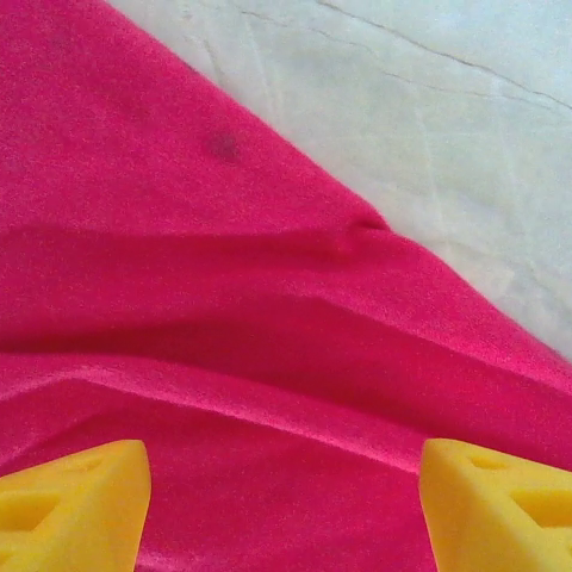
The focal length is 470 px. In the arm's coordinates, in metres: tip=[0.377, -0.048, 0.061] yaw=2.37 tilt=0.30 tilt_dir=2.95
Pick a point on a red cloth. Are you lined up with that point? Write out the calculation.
Red cloth: pixel (135, 267)
Spot straight below the gripper: (243, 365)
Error right in the picture ≈ -0.027 m
Error up in the picture ≈ 0.032 m
Picture right, in the arm's axes = (cos(yaw), sin(yaw)) = (cos(2.37), sin(2.37)) = (-0.717, 0.697)
Picture up, in the arm's axes = (-sin(yaw), cos(yaw)) = (-0.697, -0.717)
Move = error right × picture right + error up × picture up = -0.027 × (-0.717, 0.697) + 0.032 × (-0.697, -0.717) = (-0.003, -0.042) m
Target = tip + move = (0.377, -0.048) + (-0.003, -0.042) = (0.374, -0.090) m
Distance to move = √((-0.003)² + (-0.042)²) = 0.042 m
Lined up (within 0.02 m)? 0.042 ≥ 0.02, so no
